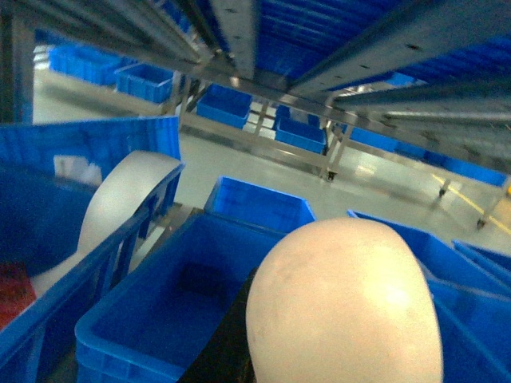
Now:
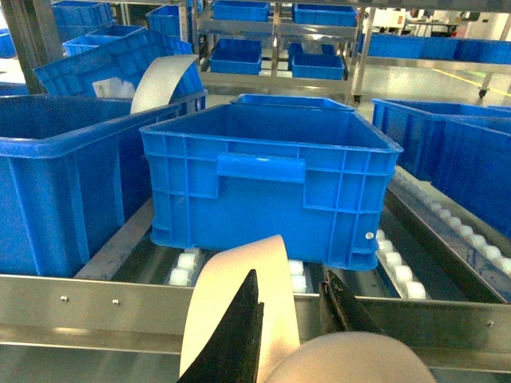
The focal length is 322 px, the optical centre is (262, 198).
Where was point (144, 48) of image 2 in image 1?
[123, 135]
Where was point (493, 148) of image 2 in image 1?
[461, 348]
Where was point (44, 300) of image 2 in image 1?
out of view
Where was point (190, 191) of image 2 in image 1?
out of view
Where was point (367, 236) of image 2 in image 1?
out of view
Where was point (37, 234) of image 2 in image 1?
out of view
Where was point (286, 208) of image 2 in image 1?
out of view
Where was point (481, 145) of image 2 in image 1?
[449, 336]
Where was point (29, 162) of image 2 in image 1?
out of view
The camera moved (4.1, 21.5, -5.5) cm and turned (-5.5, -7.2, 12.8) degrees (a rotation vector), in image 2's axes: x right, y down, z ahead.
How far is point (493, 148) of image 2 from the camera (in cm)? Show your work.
In image 1: (461, 348)
Lens distortion: small
Without the rotation = (461, 348) rotated by (5.5, 7.2, -12.8) degrees = (541, 270)
Disparity in y = 270 − 148 = 122 px
Pixels from centre = 270 − 198 = 72 px
Depth = (focal length × move down − pixels from centre × move ahead) / disparity = (322 × 21.5 − 72 × (-5.5)) / 122 = (6923 − (-396)) / 122 = 7319 / 122 = 60.0 cm
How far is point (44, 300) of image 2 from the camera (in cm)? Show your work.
In image 1: out of view, so can't triangulate
Depth by eye ≈ 36.2 cm
